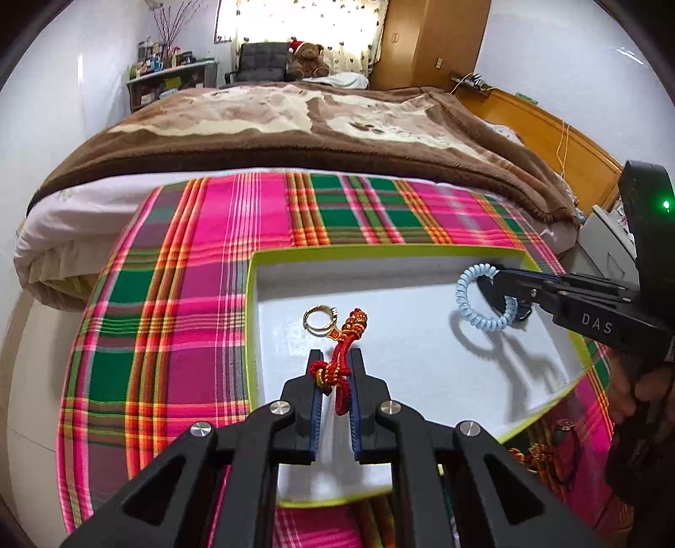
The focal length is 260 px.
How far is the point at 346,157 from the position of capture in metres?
0.418

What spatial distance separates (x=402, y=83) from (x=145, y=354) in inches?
84.98

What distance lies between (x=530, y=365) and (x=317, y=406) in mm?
201

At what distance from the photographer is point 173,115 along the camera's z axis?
557mm

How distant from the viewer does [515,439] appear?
0.132 meters

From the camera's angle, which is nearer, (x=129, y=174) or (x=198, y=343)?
(x=198, y=343)

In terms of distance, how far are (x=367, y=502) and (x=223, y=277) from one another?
0.183m

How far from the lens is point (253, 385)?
114 mm

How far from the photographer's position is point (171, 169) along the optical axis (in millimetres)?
355

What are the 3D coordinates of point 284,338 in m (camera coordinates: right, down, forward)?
(-0.031, 0.031, 0.163)

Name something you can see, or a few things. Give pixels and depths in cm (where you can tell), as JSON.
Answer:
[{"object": "gold ring", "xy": [319, 318]}, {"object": "bed", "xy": [295, 126], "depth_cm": 60.1}, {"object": "shallow white tray", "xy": [422, 371], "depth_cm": 16.0}, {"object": "red knotted cord", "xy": [343, 366]}, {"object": "teddy bear", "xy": [307, 58]}]

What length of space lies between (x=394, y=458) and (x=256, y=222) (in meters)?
0.225

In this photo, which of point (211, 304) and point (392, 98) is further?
point (392, 98)

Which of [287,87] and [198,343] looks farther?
[287,87]

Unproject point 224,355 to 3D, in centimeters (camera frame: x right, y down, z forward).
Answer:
(-6.8, 4.1, 14.9)

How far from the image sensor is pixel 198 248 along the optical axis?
0.667ft

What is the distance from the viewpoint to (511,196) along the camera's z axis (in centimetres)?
50.9

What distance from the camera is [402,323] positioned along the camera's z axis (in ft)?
0.597
